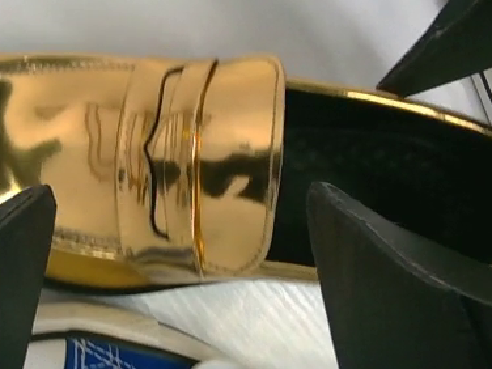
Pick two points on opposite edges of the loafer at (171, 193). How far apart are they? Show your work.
Real size ≈ 8.4 cm
Opposite edges: (171, 286), (173, 60)
Size in pixels = √((173 - 171)² + (286 - 60)²) = 226 px
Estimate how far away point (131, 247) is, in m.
0.180
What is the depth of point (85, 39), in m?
0.251
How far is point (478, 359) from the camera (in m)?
0.062
